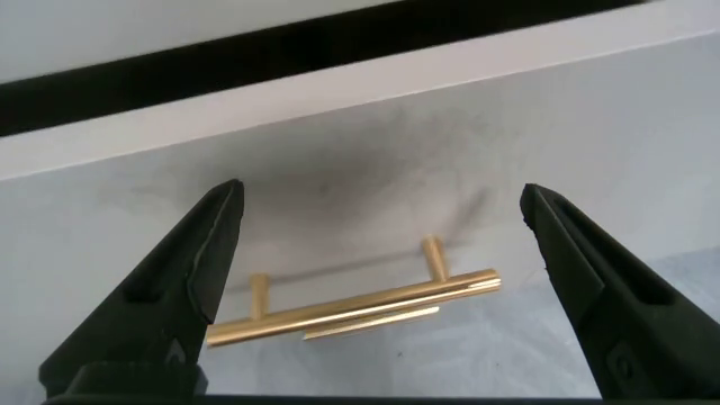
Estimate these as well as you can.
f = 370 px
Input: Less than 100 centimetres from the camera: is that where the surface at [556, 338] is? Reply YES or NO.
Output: YES
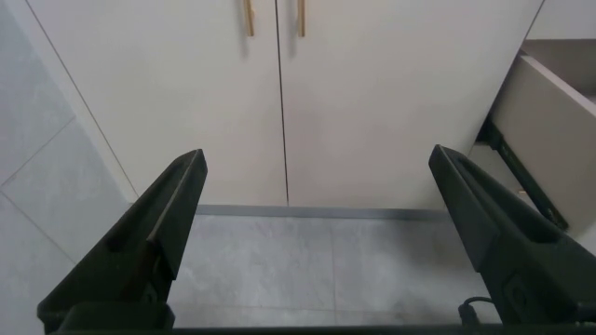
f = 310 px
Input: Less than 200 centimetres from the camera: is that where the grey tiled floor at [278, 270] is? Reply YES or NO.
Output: YES
